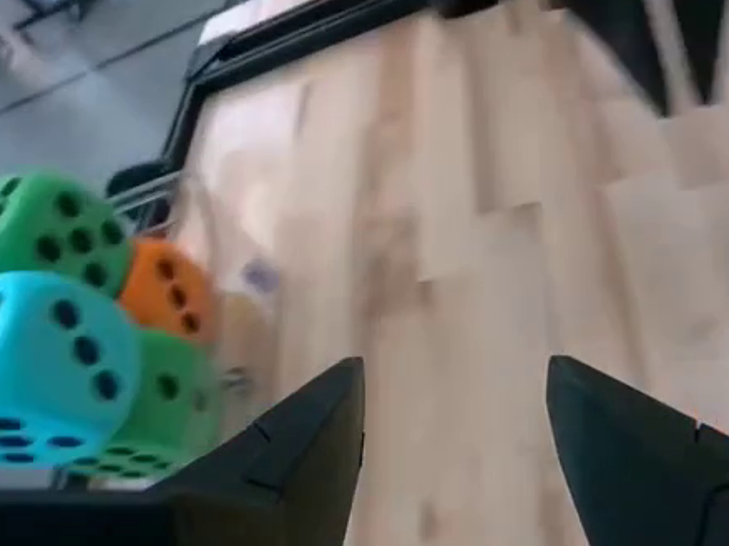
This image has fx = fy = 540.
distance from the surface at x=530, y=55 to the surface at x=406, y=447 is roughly 13.0 inches
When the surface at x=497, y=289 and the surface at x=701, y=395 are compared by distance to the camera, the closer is the surface at x=701, y=395.
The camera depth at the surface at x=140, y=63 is 130.4 inches.
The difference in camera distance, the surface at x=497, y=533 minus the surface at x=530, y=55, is -6.7 inches.
